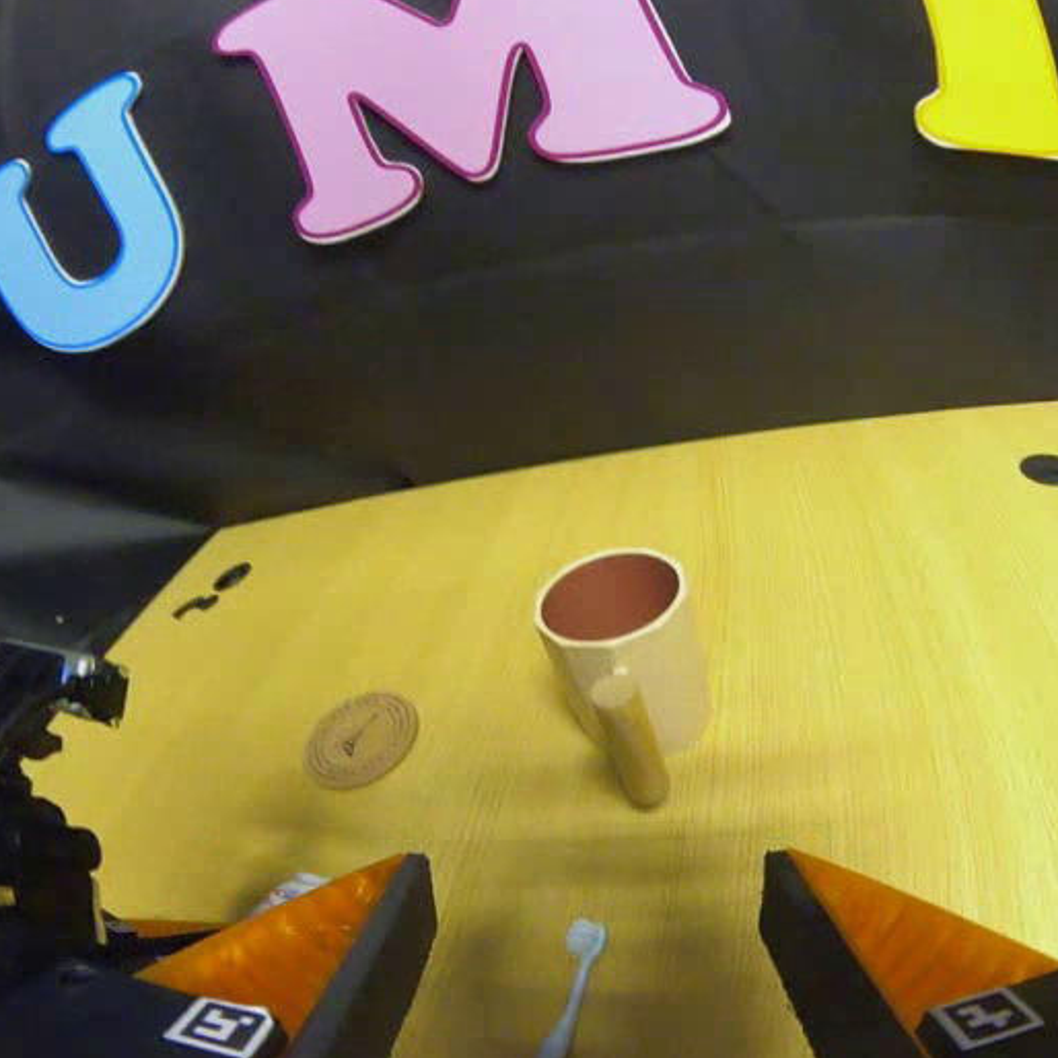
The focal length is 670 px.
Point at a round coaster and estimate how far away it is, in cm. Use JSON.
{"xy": [367, 731], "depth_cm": 42.5}
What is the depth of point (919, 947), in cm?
9.1
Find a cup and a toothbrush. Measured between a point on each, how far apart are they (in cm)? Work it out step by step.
Cup: at (614, 604), depth ≈ 36.1 cm
Toothbrush: at (587, 933), depth ≈ 26.4 cm
Difference in the image plane ≈ 16.9 cm
Depth difference = 36.1 - 26.4 = 9.7 cm
Total distance = √(difference in the image plane² + depth difference²) = √(16.9² + 9.7²) = 19.5 cm
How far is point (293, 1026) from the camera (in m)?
0.073
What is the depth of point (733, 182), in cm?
41.1
